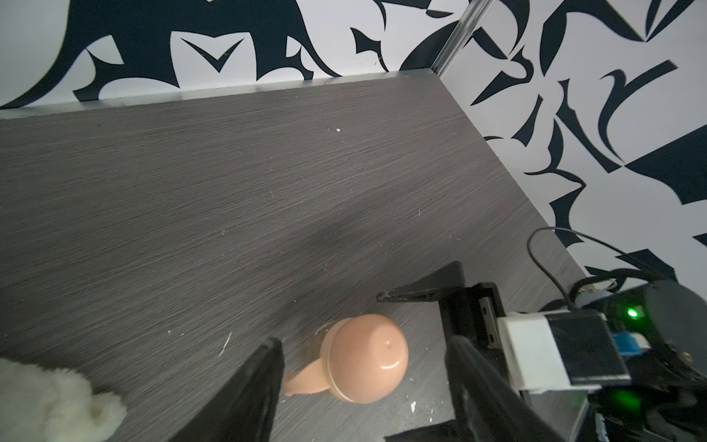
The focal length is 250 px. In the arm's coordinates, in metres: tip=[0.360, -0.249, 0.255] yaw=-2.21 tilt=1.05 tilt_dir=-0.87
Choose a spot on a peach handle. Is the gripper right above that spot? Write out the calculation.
Peach handle: at (305, 378)
Spot straight below the gripper: (286, 364)
Error right in the picture ≈ 0.008 m
Error up in the picture ≈ -0.011 m
Picture right, in the arm's axes = (cos(yaw), sin(yaw)) = (cos(-2.21), sin(-2.21)) = (-0.597, -0.803)
Picture up, in the arm's axes = (-sin(yaw), cos(yaw)) = (0.803, -0.597)
Move = error right · picture right + error up · picture up = 0.008 · (-0.597, -0.803) + (-0.011) · (0.803, -0.597) = (-0.014, 0.000) m
Target = tip + move = (0.360, -0.249) + (-0.014, 0.000) = (0.346, -0.249) m
Distance to move = √((-0.014)² + 0.000²) = 0.014 m
Lined up (within 0.02 m)? 0.014 < 0.02, so yes
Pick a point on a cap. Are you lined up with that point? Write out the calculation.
Cap: at (365, 358)
Spot straight below the gripper: (286, 364)
Error right in the picture ≈ 0.042 m
Error up in the picture ≈ 0.002 m
Picture right, in the arm's axes = (cos(yaw), sin(yaw)) = (cos(-2.21), sin(-2.21)) = (-0.597, -0.803)
Picture up, in the arm's axes = (-sin(yaw), cos(yaw)) = (0.803, -0.597)
Move = error right · picture right + error up · picture up = 0.042 · (-0.597, -0.803) + 0.002 · (0.803, -0.597) = (-0.023, -0.035) m
Target = tip + move = (0.360, -0.249) + (-0.023, -0.035) = (0.337, -0.284) m
Distance to move = √((-0.023)² + (-0.035)²) = 0.042 m
Lined up (within 0.02 m)? 0.042 ≥ 0.02, so no
